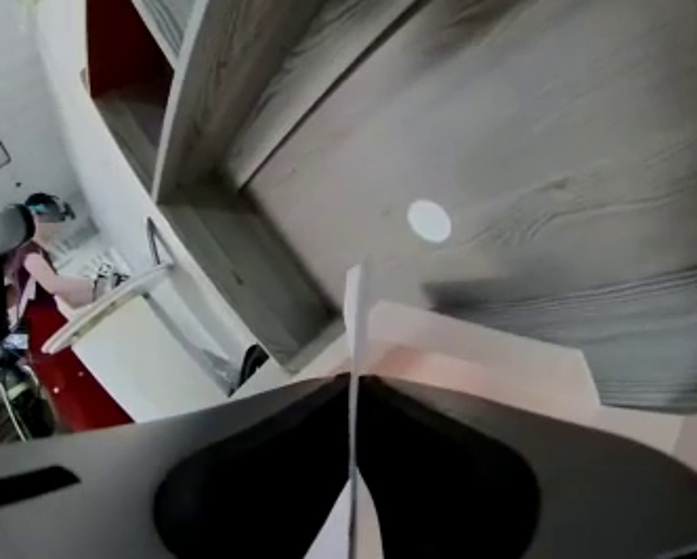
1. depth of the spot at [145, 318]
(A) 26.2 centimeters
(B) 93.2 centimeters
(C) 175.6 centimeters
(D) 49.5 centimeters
B
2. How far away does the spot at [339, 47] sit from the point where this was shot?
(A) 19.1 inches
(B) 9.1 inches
B
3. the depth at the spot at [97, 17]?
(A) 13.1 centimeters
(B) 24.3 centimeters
B
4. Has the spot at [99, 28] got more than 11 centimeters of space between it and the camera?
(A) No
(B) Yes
B
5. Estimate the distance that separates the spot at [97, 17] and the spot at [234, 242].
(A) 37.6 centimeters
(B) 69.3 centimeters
A
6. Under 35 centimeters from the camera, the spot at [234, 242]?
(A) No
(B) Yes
A
